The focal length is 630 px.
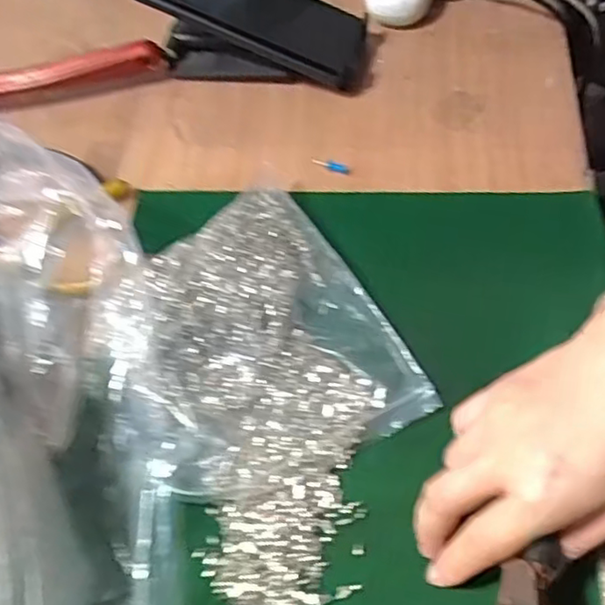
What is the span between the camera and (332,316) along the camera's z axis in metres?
0.37

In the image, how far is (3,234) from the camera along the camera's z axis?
42.8 cm

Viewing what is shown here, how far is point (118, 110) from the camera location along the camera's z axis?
50.3cm

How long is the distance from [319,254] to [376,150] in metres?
0.10

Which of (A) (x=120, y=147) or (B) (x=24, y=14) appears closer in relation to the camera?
(A) (x=120, y=147)

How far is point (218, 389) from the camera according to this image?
1.130 feet

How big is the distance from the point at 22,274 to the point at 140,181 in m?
0.11

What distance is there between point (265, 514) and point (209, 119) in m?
0.30

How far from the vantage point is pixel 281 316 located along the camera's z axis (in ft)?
1.20

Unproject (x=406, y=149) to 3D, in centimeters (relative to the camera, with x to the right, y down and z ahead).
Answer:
(7.3, -10.7, 43.9)

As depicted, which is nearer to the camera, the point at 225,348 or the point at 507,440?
the point at 507,440

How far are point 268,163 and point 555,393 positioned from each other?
269 millimetres

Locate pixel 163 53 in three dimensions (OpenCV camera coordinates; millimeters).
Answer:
(-106, -193, 502)

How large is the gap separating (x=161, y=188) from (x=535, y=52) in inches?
11.95

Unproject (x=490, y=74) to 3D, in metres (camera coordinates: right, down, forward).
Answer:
(0.144, -0.173, 0.471)

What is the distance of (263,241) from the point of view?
39.3cm

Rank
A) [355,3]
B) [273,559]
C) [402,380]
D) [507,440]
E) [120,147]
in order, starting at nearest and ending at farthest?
[507,440] < [273,559] < [402,380] < [120,147] < [355,3]

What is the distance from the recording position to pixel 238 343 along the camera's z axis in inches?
13.98

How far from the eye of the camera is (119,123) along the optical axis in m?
0.50

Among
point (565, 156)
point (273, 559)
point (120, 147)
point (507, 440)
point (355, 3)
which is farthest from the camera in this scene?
point (355, 3)

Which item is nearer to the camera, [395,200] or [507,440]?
[507,440]

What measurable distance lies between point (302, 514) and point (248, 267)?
145 mm

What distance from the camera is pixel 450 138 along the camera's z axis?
44.1cm
